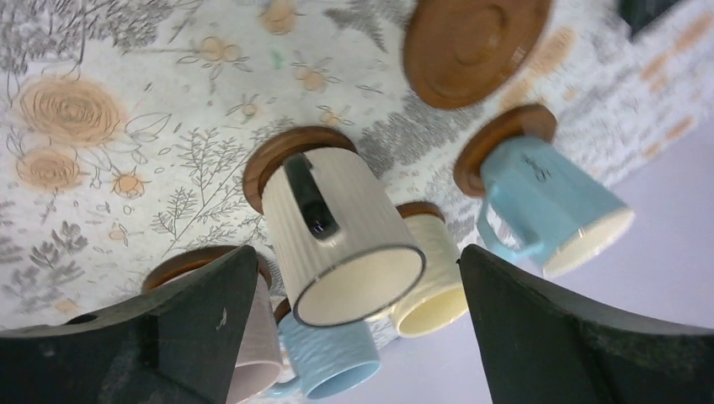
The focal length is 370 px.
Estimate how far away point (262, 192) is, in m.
0.264
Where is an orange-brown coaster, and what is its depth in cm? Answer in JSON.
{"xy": [471, 37], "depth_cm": 24.1}
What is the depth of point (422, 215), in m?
0.368
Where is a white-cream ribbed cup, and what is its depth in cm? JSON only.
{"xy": [350, 273], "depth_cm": 21.3}
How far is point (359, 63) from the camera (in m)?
0.229
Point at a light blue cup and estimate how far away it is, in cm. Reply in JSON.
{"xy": [566, 218], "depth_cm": 27.0}
